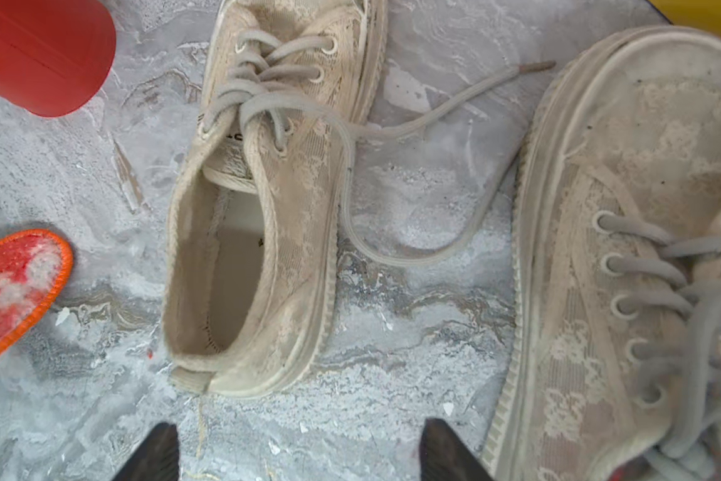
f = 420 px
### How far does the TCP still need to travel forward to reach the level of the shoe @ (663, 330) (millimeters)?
Around 52 mm to go.

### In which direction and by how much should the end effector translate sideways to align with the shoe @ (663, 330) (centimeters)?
Roughly 12.5 cm right for the shoe @ (663, 330).

